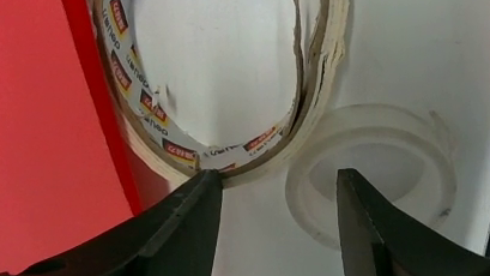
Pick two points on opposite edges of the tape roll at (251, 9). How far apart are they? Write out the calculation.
Real size: about 7.0 cm
Edge pixels: (92, 9), (349, 9)
Apparent size = 349 - 92 = 257 px
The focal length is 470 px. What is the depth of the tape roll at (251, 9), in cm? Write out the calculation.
Distance from the camera = focal length * real size / apparent size = 470 * 7.0 / 257 = 12.8 cm
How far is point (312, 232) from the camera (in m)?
0.176
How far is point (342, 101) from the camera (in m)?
0.156
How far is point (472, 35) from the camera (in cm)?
14.5
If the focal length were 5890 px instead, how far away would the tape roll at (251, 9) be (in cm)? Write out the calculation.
Distance from the camera = focal length * real size / apparent size = 5890 * 7.0 / 257 = 160.4 cm
